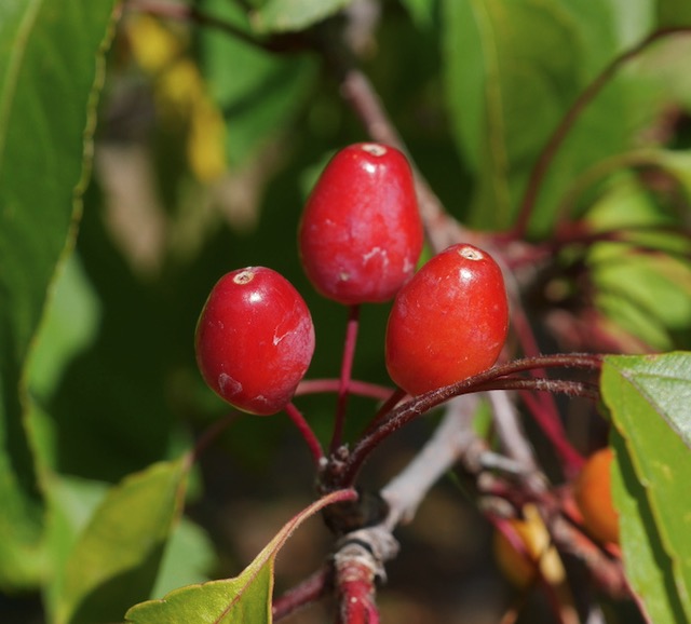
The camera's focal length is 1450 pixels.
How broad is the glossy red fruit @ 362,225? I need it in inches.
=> 0.4 inches
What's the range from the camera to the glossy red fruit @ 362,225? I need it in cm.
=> 13.6 centimetres
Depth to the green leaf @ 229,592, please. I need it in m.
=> 0.126 metres
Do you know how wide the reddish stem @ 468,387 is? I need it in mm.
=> 1 millimetre
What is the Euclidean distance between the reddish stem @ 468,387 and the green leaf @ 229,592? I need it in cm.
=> 2.7 centimetres
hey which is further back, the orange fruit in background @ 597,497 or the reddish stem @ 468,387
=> the orange fruit in background
